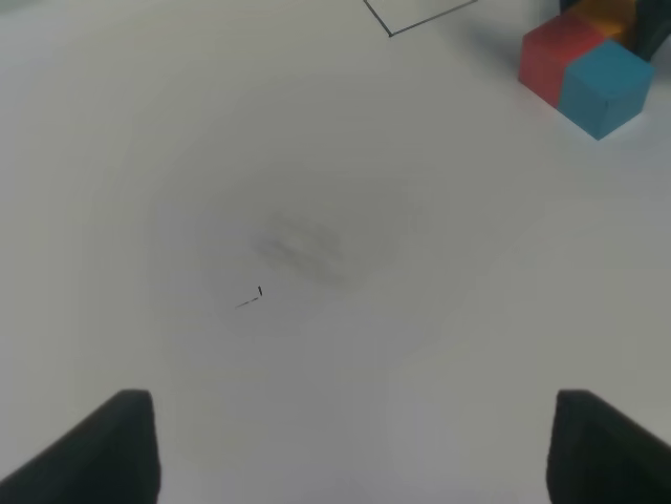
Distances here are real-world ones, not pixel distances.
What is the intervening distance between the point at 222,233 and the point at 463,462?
0.197 meters

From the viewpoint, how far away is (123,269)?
0.399 meters

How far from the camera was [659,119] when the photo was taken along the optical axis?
1.257 feet

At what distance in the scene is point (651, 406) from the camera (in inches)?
11.76

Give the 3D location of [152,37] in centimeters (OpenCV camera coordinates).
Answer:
(-14.6, -16.9, 51.6)

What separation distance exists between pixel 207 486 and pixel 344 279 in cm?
13.0

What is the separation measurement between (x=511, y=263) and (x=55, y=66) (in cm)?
39.5

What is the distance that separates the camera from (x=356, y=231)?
1.250ft

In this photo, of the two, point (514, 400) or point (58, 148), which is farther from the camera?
point (58, 148)

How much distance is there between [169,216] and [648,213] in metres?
0.285

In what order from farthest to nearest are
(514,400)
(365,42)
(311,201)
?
1. (365,42)
2. (311,201)
3. (514,400)

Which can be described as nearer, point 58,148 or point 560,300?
point 560,300

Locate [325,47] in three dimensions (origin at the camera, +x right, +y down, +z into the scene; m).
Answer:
(-0.007, -0.148, 0.472)

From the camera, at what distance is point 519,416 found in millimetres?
307

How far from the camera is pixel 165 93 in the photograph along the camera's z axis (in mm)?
478

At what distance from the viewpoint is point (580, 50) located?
0.383 m

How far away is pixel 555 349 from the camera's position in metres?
0.321

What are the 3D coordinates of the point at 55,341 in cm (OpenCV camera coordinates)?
(-16.5, 5.5, 38.0)

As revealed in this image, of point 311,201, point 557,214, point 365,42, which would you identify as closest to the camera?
point 557,214

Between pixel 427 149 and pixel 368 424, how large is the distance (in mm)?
177

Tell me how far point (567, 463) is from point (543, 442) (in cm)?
21.1

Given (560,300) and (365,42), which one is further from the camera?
(365,42)

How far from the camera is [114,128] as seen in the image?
46.7 centimetres
